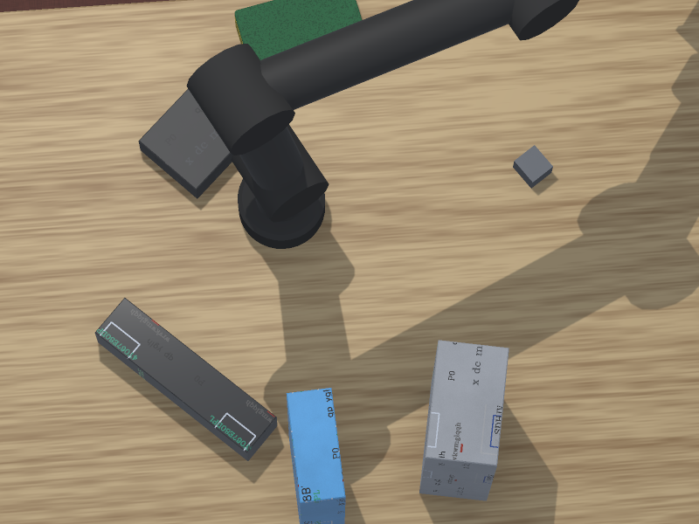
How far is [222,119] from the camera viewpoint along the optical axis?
2107 mm

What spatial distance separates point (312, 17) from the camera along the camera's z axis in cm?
248.3

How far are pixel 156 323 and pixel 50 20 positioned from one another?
31.4 centimetres

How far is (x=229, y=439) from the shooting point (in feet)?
7.80

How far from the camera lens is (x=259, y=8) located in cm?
248.5

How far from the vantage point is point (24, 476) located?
240.1 cm

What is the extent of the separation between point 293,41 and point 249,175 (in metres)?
0.18

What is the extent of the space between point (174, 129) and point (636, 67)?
423 mm

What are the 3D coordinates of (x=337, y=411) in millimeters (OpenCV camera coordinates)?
(-10, 131, 2419)

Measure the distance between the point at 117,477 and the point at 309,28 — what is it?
437 millimetres

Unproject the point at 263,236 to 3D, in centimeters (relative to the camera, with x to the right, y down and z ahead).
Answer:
(-7.6, -2.3, 242.9)

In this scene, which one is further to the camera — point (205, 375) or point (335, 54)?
point (205, 375)

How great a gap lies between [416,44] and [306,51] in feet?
0.29

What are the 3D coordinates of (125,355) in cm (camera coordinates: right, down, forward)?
(-19.4, 8.1, 239.3)

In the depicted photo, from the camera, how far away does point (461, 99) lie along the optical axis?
2.50 m

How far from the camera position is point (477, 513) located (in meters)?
2.40

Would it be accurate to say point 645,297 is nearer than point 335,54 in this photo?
No

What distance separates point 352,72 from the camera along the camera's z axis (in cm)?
213.3

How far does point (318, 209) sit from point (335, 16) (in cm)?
18.2

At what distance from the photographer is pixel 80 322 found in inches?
96.02

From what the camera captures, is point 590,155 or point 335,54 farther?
point 590,155
